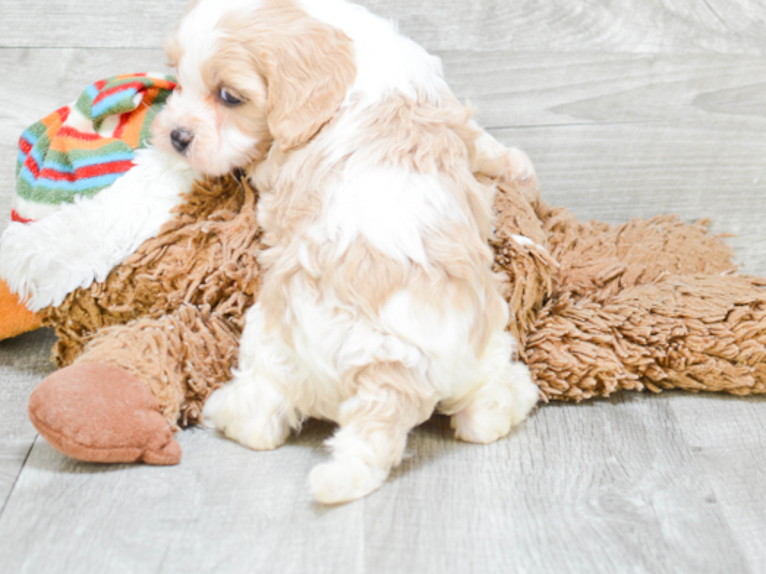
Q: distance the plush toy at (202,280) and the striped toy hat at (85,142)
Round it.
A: 8 cm.
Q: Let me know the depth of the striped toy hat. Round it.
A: 69 cm.
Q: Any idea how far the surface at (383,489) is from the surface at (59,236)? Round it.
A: 19 cm.
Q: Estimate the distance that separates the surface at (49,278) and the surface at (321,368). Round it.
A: 14 cm.
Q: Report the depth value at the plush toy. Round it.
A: 69 cm.
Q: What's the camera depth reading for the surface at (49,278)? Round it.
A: 69 cm.
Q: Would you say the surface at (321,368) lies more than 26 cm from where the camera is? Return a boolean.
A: True
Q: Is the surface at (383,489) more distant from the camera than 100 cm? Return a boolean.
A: False
